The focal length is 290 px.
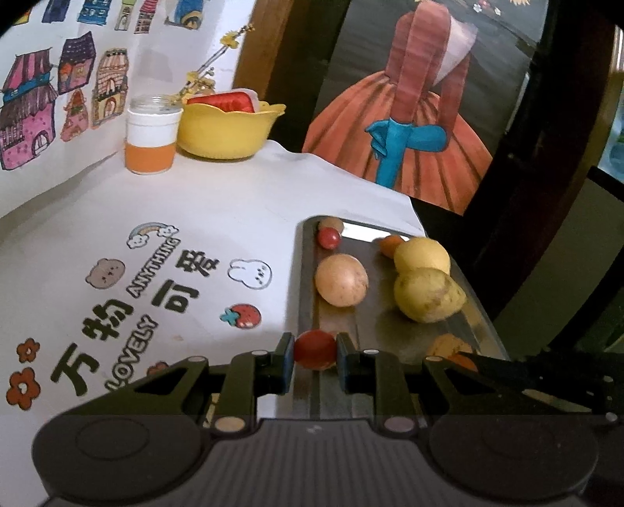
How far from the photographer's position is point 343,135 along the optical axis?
2.574ft

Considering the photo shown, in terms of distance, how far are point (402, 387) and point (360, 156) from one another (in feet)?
2.766

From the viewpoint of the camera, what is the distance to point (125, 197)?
29.5 cm

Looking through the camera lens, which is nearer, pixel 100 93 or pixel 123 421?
pixel 123 421

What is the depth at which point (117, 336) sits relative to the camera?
16.3 cm

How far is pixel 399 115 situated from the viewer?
0.734 metres

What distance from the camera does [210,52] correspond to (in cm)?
46.0

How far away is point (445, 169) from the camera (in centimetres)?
82.9

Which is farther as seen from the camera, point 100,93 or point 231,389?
point 100,93

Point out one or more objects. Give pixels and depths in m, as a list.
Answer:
- tan round fruit (341,279): 0.240 m
- metal tray (376,314): 0.260 m
- orange-and-white jar (150,140): 0.320 m
- yellow lemon (422,256): 0.275 m
- yellow bowl (226,133): 0.394 m
- spotted yellow mango (428,295): 0.233 m

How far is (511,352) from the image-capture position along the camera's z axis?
2.276ft

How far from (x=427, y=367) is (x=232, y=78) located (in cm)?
65.2

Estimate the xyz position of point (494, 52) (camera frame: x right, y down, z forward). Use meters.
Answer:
(0.555, -0.671, 0.565)

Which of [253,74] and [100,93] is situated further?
[253,74]

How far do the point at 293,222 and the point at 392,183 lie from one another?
2.038 ft

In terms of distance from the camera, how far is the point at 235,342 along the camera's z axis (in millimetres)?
195

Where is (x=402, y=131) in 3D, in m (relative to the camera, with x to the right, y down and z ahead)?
(0.262, -0.416, 0.764)

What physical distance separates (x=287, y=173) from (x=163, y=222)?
26.3cm
